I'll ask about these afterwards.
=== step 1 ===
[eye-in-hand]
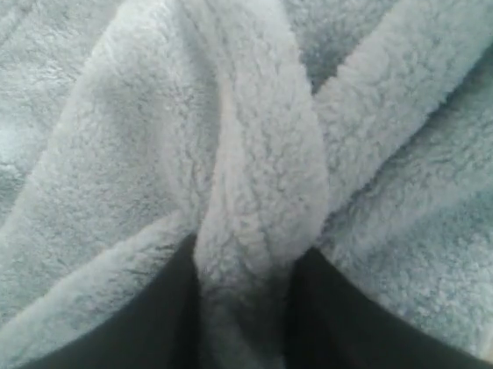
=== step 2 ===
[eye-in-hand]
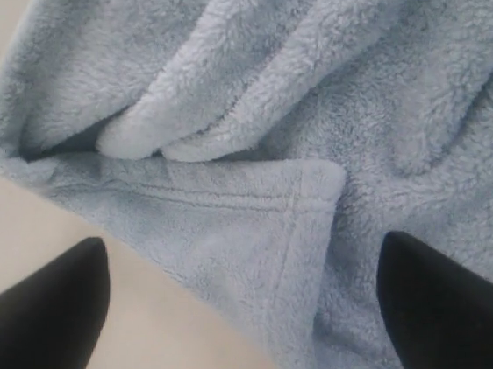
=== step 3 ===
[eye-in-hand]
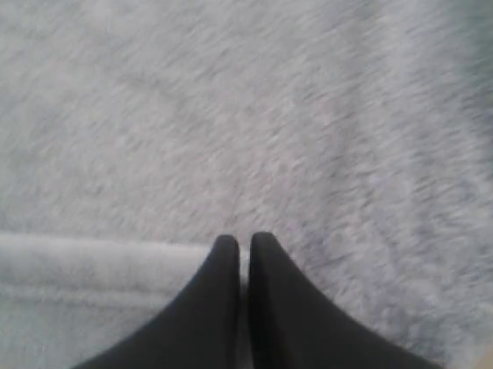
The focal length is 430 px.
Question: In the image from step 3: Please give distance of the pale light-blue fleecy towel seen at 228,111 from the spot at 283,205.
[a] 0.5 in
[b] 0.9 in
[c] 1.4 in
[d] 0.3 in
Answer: [c] 1.4 in

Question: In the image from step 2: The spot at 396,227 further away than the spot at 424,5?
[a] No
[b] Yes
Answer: [b] Yes

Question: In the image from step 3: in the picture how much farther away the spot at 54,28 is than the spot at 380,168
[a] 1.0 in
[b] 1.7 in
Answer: [a] 1.0 in

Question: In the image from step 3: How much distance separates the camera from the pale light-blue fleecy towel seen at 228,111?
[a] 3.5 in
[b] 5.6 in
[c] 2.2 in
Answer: [b] 5.6 in

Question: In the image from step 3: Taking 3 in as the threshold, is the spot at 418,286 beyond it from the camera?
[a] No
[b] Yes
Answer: [b] Yes

